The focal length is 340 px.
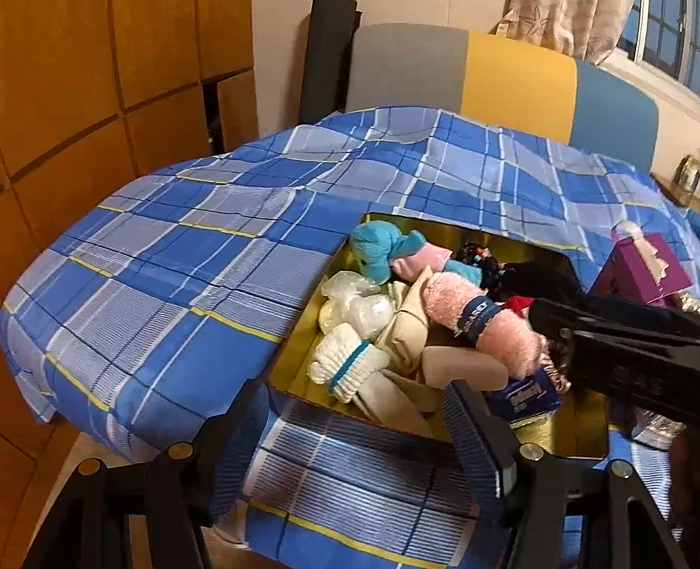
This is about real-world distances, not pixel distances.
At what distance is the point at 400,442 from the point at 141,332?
0.304 m

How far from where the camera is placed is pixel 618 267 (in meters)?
0.256

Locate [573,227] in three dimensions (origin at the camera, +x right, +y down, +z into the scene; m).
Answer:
(0.419, -0.110, 0.523)

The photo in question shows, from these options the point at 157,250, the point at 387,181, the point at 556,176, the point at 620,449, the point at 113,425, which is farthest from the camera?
the point at 556,176

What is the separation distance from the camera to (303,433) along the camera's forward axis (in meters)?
0.253

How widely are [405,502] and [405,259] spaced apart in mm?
237

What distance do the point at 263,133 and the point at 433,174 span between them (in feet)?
3.649

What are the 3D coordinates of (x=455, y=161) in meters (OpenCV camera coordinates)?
(0.225, -0.265, 0.660)

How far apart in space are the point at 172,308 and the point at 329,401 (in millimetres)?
226

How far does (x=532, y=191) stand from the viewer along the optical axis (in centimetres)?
63.5

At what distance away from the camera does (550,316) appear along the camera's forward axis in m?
0.151

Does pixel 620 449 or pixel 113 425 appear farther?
pixel 113 425

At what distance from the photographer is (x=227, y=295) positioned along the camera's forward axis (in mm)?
378

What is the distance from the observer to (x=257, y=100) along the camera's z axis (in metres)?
1.336

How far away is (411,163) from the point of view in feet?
2.140

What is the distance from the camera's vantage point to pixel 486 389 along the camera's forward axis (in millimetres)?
242

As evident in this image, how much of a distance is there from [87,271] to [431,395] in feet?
1.723

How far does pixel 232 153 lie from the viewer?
0.768m

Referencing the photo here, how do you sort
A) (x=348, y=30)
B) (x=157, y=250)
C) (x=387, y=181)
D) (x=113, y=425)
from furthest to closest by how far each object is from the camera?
1. (x=348, y=30)
2. (x=387, y=181)
3. (x=157, y=250)
4. (x=113, y=425)

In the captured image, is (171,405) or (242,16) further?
(242,16)

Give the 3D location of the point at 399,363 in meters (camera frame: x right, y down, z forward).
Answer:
(0.043, 0.069, 0.284)

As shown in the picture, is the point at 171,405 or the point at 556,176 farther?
the point at 556,176

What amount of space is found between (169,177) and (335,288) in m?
0.579
